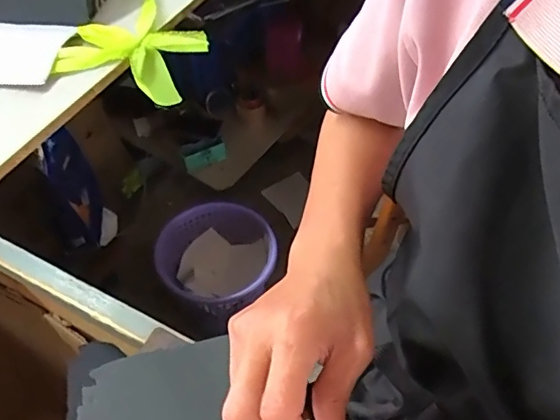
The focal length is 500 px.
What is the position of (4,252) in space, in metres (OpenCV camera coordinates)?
(-0.327, 0.050, 0.588)

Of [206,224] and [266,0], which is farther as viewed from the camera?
[266,0]

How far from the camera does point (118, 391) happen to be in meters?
0.446

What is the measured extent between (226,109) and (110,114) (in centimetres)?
34.2

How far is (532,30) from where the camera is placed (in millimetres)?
189

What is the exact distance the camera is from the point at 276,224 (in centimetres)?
157.6

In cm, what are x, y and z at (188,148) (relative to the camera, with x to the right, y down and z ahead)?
(-25.9, -17.3, 140.4)

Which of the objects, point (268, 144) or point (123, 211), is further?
point (268, 144)

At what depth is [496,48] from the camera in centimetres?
21.5

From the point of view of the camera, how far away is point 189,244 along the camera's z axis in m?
1.286

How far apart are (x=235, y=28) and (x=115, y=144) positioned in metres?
0.509

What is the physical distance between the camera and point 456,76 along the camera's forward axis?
229 millimetres

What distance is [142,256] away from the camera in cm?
146.7

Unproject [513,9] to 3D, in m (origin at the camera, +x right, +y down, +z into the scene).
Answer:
(0.091, -0.079, 0.194)

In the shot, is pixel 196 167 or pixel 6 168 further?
pixel 196 167

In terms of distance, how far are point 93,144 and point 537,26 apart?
1410 millimetres

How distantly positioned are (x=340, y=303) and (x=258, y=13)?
130.0 centimetres

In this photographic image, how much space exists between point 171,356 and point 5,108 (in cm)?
71.8

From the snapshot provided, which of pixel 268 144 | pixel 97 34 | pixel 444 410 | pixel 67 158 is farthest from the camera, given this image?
pixel 268 144

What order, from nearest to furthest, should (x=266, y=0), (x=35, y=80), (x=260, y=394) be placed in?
(x=260, y=394) < (x=35, y=80) < (x=266, y=0)

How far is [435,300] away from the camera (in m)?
0.249

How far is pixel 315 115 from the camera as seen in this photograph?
1.624 m

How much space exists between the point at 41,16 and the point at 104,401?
114.6 centimetres
